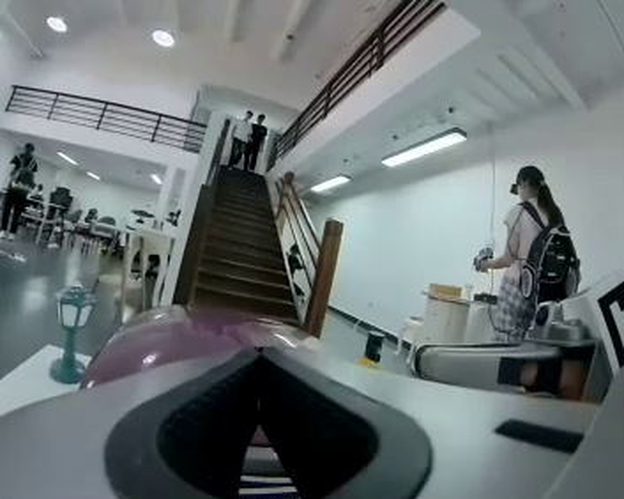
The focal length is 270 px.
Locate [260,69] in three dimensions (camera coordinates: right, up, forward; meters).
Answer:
(-1.236, 4.899, 6.224)

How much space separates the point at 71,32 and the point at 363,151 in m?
8.016

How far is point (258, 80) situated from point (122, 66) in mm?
3727

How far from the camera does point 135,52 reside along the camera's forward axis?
4.810m

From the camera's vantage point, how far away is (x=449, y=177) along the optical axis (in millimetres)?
3194

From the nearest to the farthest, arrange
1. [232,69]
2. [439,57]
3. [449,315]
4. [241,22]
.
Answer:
[439,57], [449,315], [241,22], [232,69]

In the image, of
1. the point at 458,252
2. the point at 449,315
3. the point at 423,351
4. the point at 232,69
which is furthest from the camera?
the point at 232,69

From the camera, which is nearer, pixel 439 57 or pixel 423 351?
pixel 423 351

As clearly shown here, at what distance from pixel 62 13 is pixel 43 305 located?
722.5 cm

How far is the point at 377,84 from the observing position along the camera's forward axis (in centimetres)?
252.7

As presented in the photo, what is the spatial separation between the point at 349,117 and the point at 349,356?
2672 millimetres

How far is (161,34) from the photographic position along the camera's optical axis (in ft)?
13.622

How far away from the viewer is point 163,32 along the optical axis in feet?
13.532

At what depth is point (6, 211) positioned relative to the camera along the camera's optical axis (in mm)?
2554

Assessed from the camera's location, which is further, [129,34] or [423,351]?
[129,34]

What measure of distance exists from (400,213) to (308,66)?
5455 mm

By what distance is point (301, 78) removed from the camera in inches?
262.00

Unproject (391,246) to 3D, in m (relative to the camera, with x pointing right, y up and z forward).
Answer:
(1.175, 0.028, 3.998)

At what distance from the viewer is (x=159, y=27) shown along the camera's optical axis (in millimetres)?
4792

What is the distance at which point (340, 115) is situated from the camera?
3.222m

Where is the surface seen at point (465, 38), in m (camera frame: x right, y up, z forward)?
(1.161, 1.416, 1.479)

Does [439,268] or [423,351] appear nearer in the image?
[423,351]

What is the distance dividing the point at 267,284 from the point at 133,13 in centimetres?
728.9
